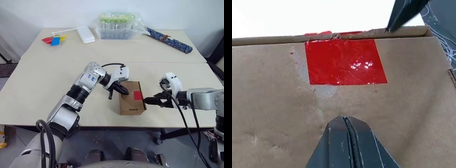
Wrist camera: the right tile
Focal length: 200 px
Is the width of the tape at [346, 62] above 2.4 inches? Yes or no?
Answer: No.
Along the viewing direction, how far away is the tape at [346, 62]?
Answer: About 4.5 inches.
